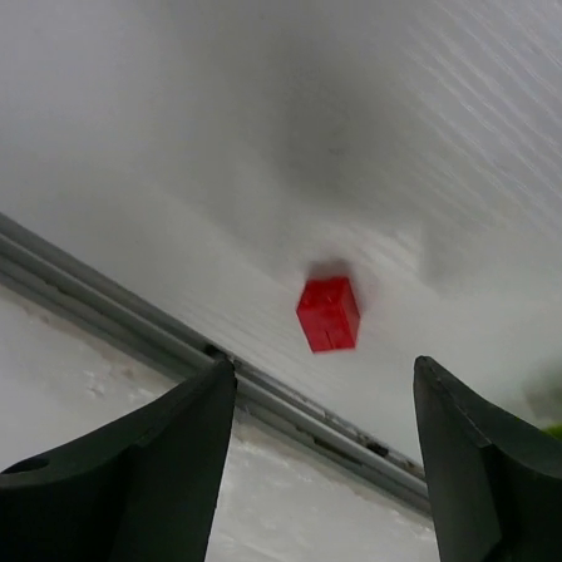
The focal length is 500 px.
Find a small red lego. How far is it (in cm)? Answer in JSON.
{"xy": [329, 315], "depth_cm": 16.2}
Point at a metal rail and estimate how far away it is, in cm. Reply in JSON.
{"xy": [64, 269], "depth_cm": 18.9}
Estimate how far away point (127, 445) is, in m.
0.083
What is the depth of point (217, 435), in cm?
12.8
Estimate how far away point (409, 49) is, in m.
0.124
